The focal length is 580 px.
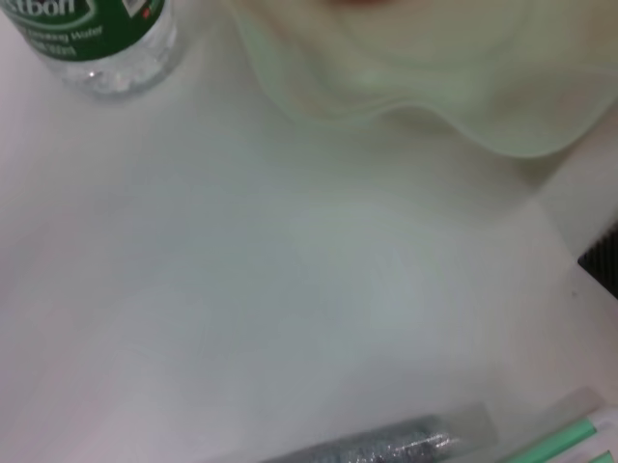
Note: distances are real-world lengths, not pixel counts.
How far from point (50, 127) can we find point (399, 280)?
6.21 inches

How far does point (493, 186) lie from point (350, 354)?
86 mm

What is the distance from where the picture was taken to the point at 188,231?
0.751 ft

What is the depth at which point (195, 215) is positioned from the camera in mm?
231

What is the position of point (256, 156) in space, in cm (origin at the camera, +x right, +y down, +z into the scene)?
(-2.4, -3.1, 23.8)

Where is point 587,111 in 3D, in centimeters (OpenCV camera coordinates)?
(8.4, -3.8, 18.3)

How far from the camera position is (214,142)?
0.792 feet

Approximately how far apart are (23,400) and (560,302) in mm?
196

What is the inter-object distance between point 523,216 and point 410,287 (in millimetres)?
52

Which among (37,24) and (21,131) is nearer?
(37,24)

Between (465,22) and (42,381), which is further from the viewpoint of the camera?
(465,22)

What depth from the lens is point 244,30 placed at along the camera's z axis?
0.193 metres

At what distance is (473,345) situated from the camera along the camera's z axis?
8.25 inches

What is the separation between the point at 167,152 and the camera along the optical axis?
24.1 cm

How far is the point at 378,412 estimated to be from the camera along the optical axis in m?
0.203

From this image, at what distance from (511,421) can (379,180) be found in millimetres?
100

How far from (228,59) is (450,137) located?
10.1cm

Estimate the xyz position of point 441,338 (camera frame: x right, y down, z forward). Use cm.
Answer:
(4.5, 3.8, 21.1)

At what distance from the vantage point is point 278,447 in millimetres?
201

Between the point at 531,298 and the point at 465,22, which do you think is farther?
the point at 465,22

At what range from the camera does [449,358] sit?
0.684 feet
